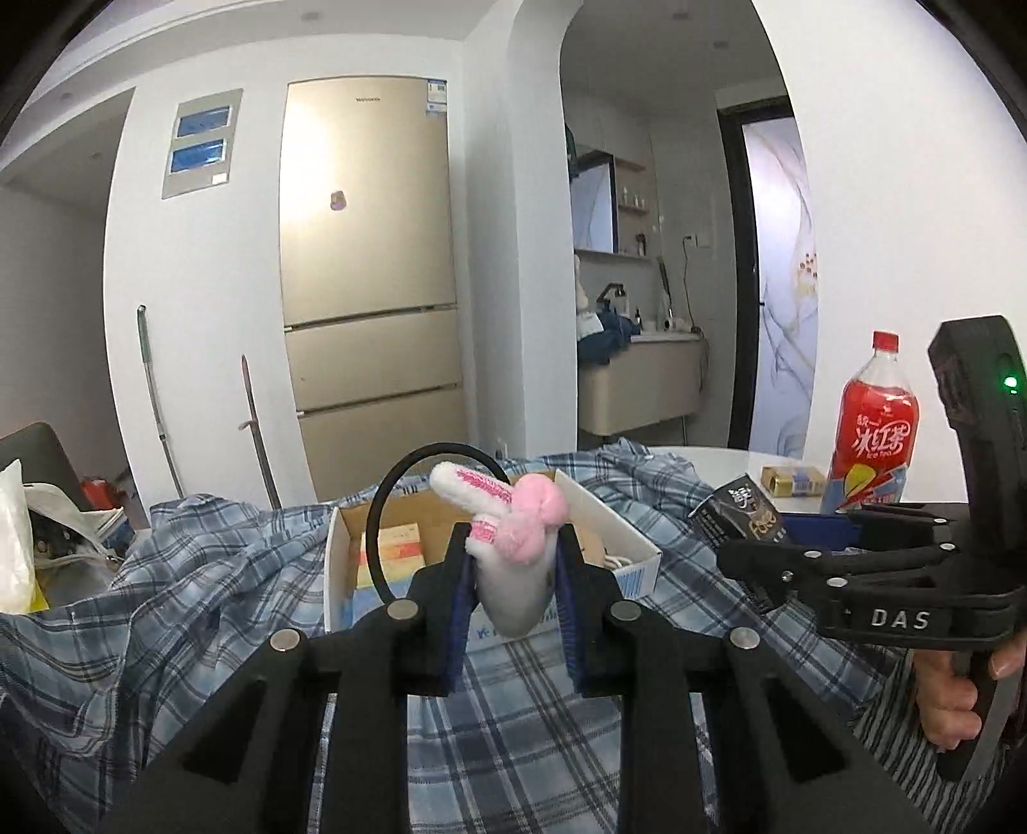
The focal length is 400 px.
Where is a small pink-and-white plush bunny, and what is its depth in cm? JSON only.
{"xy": [515, 522], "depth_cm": 10.7}
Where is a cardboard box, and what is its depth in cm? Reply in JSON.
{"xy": [433, 514], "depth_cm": 39.6}
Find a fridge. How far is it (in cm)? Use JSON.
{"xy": [369, 290], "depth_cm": 102.4}
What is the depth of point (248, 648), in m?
0.21
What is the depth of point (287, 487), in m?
1.50
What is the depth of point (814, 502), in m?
0.38
